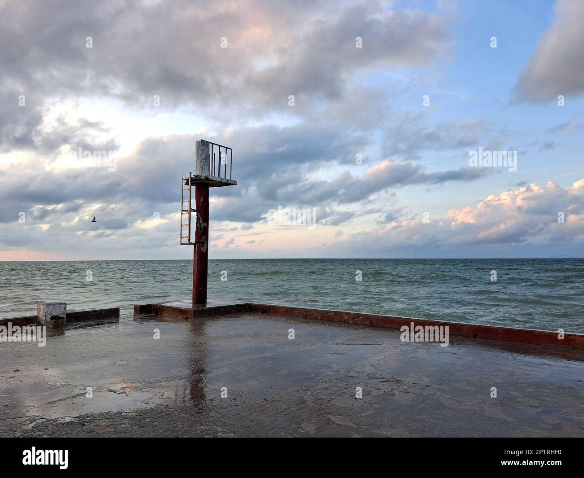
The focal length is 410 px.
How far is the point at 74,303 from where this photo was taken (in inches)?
859

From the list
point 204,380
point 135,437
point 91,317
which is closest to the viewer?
point 135,437

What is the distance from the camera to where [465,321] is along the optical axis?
18.5m

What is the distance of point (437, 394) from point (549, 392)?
4.32 feet

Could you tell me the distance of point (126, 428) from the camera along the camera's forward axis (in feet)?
11.6

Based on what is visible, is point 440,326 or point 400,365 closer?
point 400,365

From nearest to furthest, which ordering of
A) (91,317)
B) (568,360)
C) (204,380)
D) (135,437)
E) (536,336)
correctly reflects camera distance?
(135,437) → (204,380) → (568,360) → (536,336) → (91,317)

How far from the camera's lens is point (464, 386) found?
4.86m

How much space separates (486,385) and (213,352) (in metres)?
3.99

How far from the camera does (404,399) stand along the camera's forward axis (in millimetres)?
4367

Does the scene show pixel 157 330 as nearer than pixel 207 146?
Yes

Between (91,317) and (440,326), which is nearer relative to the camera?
(440,326)

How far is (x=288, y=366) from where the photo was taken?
5785 mm

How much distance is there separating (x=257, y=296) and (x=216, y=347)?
21070 millimetres

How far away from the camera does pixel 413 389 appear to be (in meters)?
4.71

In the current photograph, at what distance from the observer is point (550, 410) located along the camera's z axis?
4082mm

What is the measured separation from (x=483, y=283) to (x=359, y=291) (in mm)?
15334

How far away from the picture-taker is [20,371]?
5398 mm

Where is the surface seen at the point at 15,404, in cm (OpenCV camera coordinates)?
(-281, 168, 414)

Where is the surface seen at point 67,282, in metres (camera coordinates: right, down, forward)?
(-22.13, 4.33, 40.12)

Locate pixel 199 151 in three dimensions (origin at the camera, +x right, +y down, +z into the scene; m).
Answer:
(-2.48, -2.33, 10.90)
